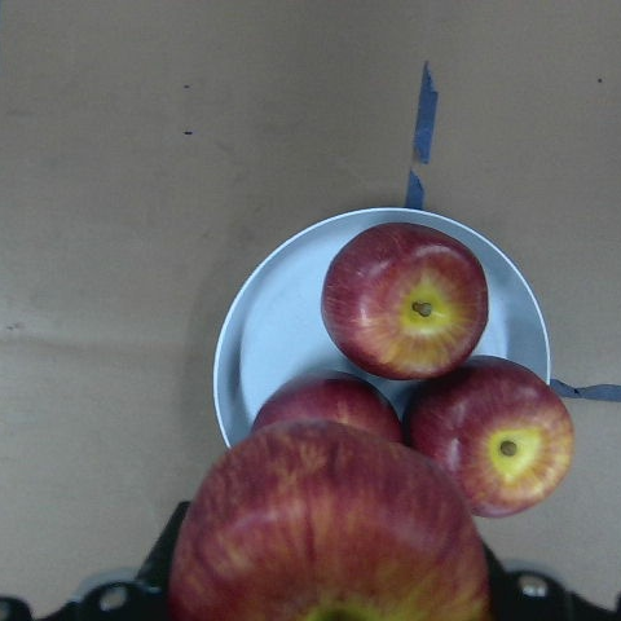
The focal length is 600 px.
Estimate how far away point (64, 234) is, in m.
0.325
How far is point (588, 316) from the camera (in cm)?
34.8
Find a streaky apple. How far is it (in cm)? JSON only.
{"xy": [321, 520], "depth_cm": 10.6}
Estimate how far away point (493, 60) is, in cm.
32.7
